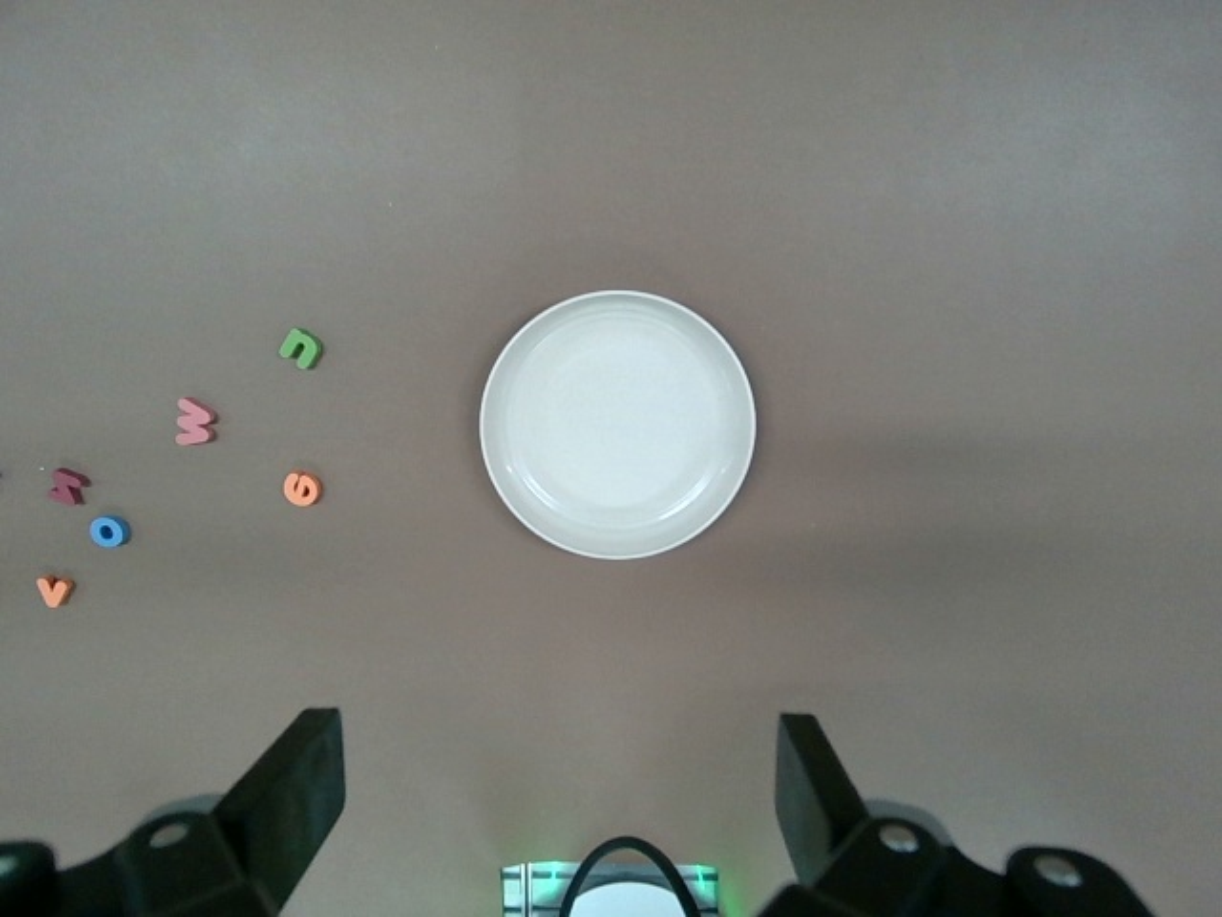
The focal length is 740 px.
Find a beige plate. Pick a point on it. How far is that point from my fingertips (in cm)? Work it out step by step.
Where the fingertips would meet: at (567, 730), depth ≈ 16.4 cm
Beige plate: at (619, 426), depth ≈ 55.4 cm
Ahead = object depth - fingertip depth = 55.4 - 16.4 = 39.0 cm
Right of the fingertips ≈ 1.4 cm
Down from the fingertips ≈ -8.6 cm
Total distance = sqrt(ahead^2 + right^2 + down^2) = sqrt(39.0^2 + 1.4^2 + (-8.6)^2) = 40.0 cm
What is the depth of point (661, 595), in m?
0.593
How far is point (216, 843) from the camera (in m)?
0.108
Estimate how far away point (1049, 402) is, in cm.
55.2
